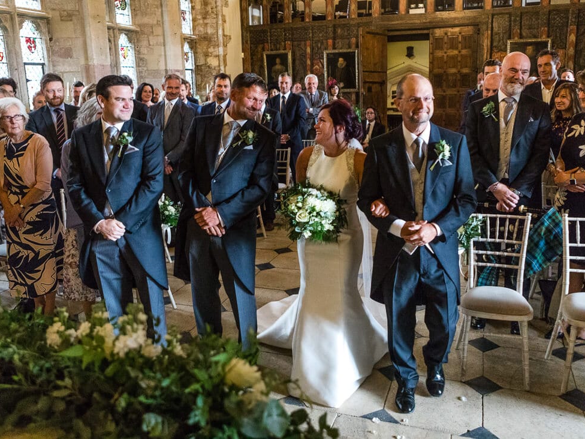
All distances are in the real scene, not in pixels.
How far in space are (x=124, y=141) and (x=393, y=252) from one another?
174cm

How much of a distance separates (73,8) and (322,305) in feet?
28.0

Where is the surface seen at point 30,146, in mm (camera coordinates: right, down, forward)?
(-1911, -536, 4094)

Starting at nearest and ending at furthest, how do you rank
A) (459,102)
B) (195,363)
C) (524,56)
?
(195,363) → (524,56) → (459,102)

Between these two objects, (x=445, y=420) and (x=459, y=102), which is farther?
(x=459, y=102)

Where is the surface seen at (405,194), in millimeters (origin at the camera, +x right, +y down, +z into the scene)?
(644, -145, 3153)

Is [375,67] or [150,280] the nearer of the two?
[150,280]

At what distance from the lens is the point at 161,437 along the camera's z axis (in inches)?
53.7

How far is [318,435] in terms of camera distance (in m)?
1.43

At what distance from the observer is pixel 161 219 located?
4.66 meters

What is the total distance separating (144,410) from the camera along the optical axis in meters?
1.46

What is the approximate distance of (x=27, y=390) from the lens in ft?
5.49

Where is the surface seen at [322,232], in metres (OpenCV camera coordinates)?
(0.18, 0.08, 3.34)

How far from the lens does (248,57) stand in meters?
15.8

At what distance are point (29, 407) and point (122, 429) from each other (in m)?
0.35

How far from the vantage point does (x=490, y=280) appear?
14.2ft

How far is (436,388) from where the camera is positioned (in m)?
3.33

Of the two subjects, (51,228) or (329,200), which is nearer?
(329,200)

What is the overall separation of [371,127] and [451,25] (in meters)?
5.26

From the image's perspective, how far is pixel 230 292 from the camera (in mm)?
3625

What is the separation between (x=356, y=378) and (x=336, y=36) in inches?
510

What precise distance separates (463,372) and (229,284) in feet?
5.23

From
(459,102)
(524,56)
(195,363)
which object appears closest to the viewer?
(195,363)
